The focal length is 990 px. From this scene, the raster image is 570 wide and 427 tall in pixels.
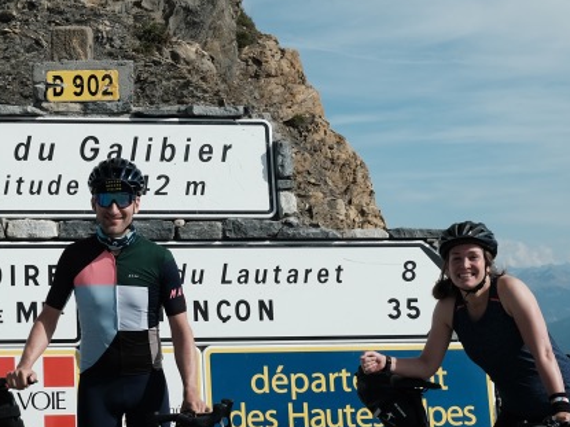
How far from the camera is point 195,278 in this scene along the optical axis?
6.32m

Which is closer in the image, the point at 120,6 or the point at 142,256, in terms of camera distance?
the point at 142,256

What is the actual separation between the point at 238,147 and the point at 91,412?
2.74 metres

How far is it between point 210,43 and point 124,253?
16.1 m

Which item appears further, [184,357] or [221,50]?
[221,50]

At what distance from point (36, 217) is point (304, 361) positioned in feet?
6.55

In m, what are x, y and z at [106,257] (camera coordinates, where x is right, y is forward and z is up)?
(-0.87, 4.78, -0.21)

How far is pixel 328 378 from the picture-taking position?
6377 millimetres

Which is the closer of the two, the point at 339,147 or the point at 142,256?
the point at 142,256

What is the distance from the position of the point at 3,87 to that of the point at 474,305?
44.7ft

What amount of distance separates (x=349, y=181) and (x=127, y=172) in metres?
17.2

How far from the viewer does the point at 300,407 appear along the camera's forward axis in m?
6.29

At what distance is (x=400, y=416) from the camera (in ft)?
17.4

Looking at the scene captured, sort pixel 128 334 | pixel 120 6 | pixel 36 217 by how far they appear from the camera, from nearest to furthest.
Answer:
pixel 128 334
pixel 36 217
pixel 120 6

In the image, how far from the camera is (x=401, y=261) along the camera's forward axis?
6604 mm

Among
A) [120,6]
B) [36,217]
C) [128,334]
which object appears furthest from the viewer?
[120,6]

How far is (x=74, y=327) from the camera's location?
6.07m

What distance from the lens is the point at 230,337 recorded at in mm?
6316

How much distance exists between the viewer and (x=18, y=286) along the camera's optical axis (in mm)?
6027

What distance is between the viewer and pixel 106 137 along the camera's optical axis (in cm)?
680

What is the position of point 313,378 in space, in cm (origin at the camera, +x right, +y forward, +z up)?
(18, 637, -106)

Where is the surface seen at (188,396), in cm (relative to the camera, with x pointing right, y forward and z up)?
(-45, 461, -86)

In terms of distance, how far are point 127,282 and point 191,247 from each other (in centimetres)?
165
